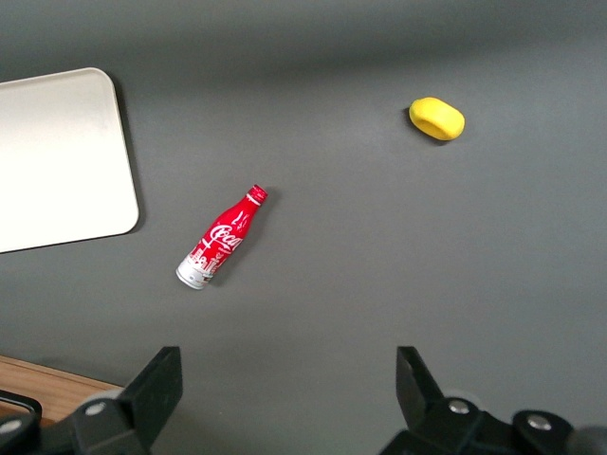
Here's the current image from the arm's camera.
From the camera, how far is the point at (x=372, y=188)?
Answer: Around 588 millimeters.
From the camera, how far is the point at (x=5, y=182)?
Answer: Around 595 millimeters.
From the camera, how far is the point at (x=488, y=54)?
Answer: Around 570 millimeters.
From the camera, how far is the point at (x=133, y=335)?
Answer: Around 615 millimeters.
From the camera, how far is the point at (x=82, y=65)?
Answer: Around 578 millimeters.
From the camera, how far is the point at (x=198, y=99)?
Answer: Around 581 millimeters.
